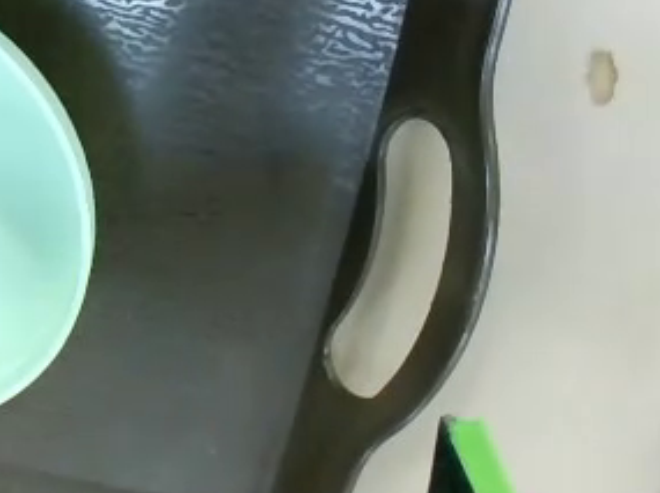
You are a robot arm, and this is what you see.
Of the two, the point at (204,61) and the point at (550,390), which is closest to the camera? Return JSON.
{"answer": "point at (204,61)"}
Which has more distance from the camera: the point at (529,221) or the point at (59,49)? Return JSON.
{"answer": "point at (529,221)"}
Figure out the depth difference between the point at (302,429) and the closer point at (255,42)
Measure in cm. Return JSON.
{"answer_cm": 4.8}
Give me the range from the camera to the point at (547,12). Measure in cm. Return JSON.
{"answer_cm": 22.5}
Measure the point at (547,12) to the point at (204,61), straight line. Measure in cm. Return JSON.
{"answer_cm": 9.6}
